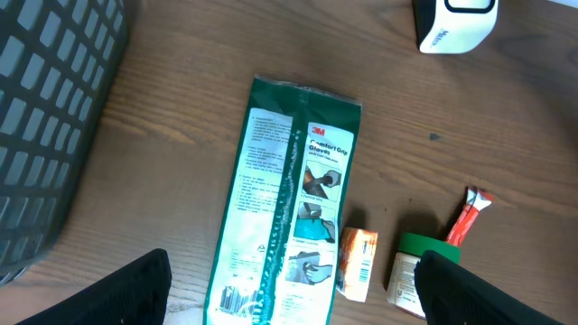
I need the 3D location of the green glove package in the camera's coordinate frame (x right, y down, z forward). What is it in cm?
-2.0, 12.8, 31.1

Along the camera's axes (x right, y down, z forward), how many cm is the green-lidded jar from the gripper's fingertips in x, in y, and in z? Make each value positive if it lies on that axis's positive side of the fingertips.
15.0, 6.3, 25.2

